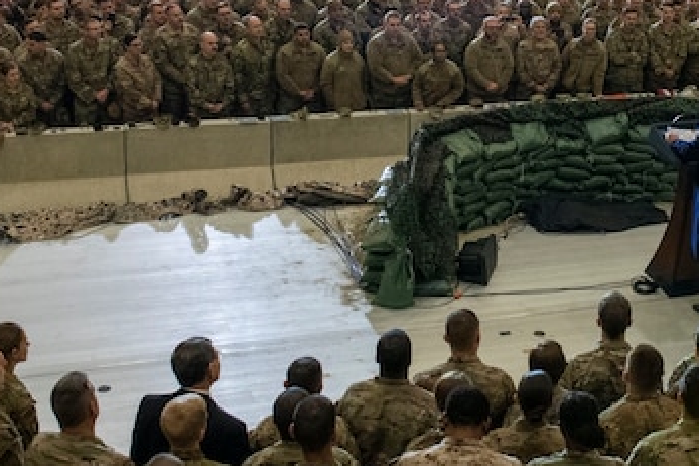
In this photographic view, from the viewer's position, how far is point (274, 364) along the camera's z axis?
843 centimetres

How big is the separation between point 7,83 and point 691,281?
599cm

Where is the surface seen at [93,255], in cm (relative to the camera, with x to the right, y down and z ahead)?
(-199, 17, 1021)

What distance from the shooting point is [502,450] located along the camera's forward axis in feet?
17.0

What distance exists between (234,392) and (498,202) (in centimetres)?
348

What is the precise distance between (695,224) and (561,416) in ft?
14.0

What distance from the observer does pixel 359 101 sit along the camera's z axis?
12.3 m

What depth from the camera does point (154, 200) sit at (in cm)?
1140

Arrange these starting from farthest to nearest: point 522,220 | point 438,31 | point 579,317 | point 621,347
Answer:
point 438,31, point 522,220, point 579,317, point 621,347

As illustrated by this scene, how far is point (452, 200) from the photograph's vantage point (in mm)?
10053

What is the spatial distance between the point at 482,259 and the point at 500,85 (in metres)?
3.42

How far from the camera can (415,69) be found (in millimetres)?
12422

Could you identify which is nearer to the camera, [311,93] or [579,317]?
[579,317]

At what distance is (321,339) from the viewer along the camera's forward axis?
8765 millimetres

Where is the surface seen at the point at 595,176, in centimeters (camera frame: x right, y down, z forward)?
(209, -48, 1096)

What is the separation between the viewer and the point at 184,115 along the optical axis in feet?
39.8

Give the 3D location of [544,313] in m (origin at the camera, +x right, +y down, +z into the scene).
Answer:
(1.39, 0.57, 9.19)

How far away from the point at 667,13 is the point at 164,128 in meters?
5.29

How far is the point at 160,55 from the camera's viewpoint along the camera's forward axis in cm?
1210

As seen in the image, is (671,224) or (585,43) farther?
(585,43)

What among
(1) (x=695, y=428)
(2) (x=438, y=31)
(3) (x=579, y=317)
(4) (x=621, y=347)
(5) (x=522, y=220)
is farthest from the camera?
(2) (x=438, y=31)

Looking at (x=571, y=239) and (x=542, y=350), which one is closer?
(x=542, y=350)

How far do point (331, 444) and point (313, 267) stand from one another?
5.30m
